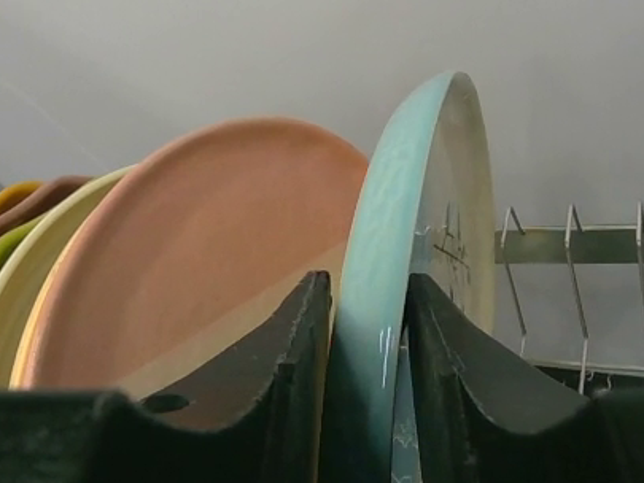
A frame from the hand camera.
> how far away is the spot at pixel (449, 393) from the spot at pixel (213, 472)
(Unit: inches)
approximately 1.5 inches
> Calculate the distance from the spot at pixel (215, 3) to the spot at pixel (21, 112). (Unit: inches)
approximately 11.7 inches
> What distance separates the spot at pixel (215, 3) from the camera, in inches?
approximately 16.3 inches
